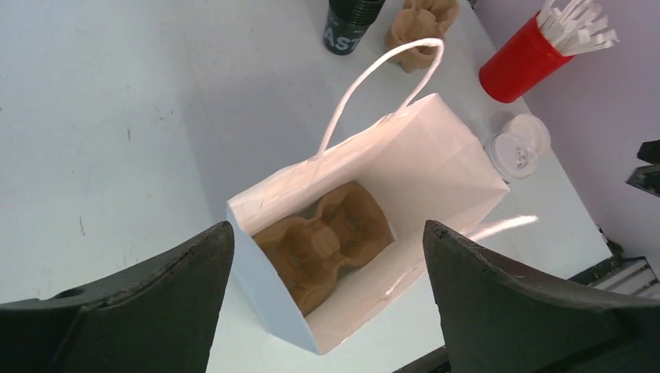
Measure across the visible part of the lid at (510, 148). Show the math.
Real size ≈ 8.0 cm
Edge pixels: (502, 132), (524, 177)
Apparent size = √((524 - 502)² + (177 - 132)²) = 50 px
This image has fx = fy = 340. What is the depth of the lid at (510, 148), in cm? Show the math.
Distance from the camera = focal length × real size / apparent size = 340 × 8.0 / 50 = 54.4 cm
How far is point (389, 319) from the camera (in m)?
0.489
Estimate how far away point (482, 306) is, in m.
0.091
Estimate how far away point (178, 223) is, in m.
0.453
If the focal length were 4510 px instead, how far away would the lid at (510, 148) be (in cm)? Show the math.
Distance from the camera = focal length × real size / apparent size = 4510 × 8.0 / 50 = 721.6 cm
